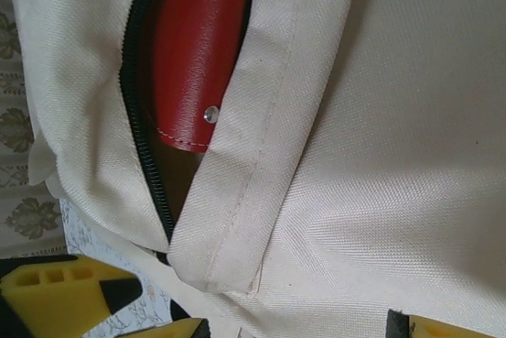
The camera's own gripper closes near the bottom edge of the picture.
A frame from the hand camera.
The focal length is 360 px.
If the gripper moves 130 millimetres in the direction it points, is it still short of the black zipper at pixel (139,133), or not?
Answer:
No.
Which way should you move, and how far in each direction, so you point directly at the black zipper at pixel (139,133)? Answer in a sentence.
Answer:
Move the gripper 68 millimetres left and 31 millimetres up.
